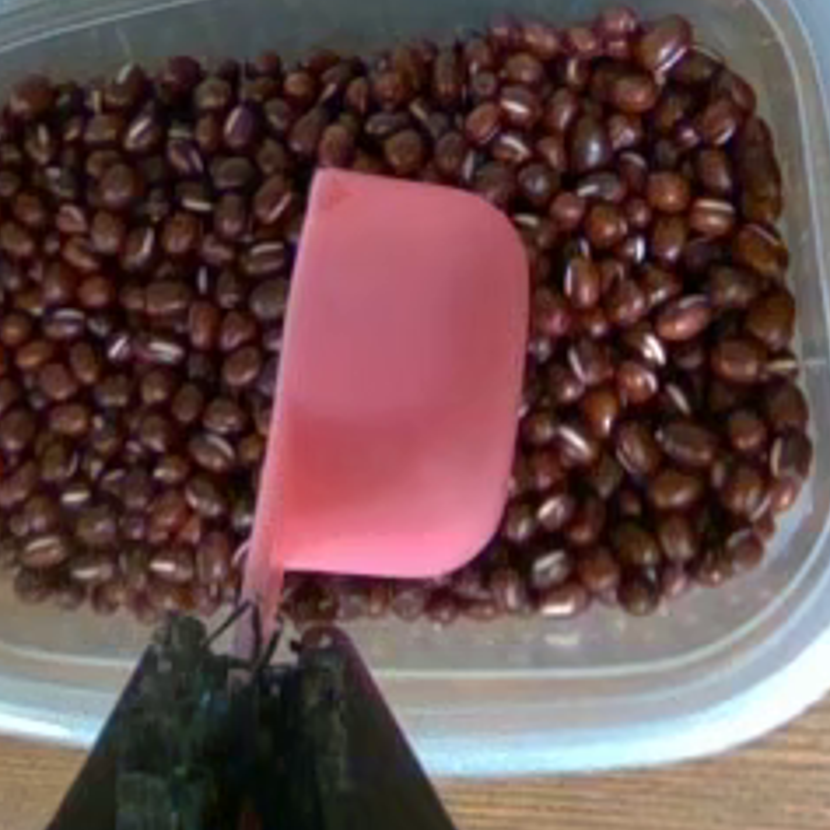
Input: Give me the depth of the pink scoop. Reply in plain English.
Output: Somewhere near 0.111 metres.
Input: What would a ruler say the pink scoop is, lengthwise? Reply in plain English.
Output: About 0.039 metres, I think.
Input: Tell me how wide the pink scoop is. Reply in plain English.
Output: Looks like 0.024 metres.
